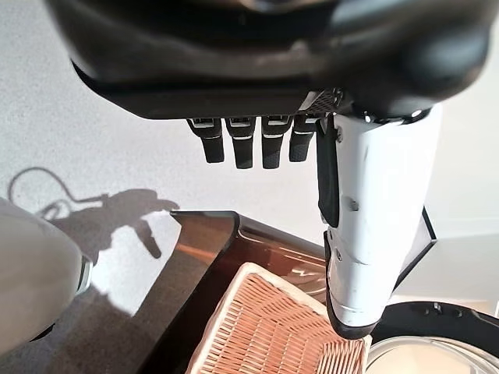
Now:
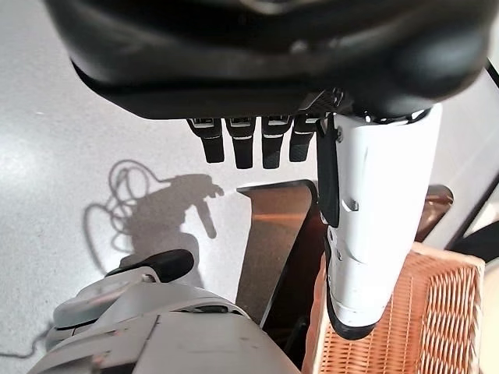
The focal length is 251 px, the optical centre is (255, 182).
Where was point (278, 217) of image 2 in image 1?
[203, 255]
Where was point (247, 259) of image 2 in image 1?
[153, 291]
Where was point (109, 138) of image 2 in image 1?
[52, 114]
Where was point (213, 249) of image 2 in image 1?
[118, 268]
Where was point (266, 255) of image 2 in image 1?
[176, 291]
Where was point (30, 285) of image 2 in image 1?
out of view
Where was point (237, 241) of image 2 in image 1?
[149, 267]
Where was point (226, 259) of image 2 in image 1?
[129, 284]
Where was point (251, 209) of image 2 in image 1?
[178, 237]
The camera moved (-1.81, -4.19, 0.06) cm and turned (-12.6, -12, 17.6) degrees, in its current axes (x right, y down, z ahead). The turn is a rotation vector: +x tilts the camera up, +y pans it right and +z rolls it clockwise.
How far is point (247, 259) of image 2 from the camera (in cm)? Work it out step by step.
Match in image 1: (153, 291)
Lens distortion: small
Without the rotation = (153, 291) rotated by (12.6, 12, -17.6) degrees = (239, 242)
Parallax in y = 242 - 259 = -17 px
Pixels from centre = 242 - 182 = 60 px
Depth = (focal length * move down - pixels from centre * move ahead) / parallax = (251 * (-4.19) - 60 * 0.06) / (-17) = (-1051.69 - 3.6) / (-17) = -1055.29 / (-17) = 62.1 cm
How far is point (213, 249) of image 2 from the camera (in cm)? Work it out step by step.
Match in image 1: (118, 268)
Lens distortion: small
Without the rotation = (118, 268) rotated by (12.6, 12, -17.6) degrees = (205, 231)
Parallax in y = 231 - 249 = -18 px
Pixels from centre = 231 - 182 = 49 px
Depth = (focal length * move down - pixels from centre * move ahead) / parallax = (251 * (-4.19) - 49 * 0.06) / (-18) = (-1051.69 - 2.94) / (-18) = -1054.63 / (-18) = 58.6 cm
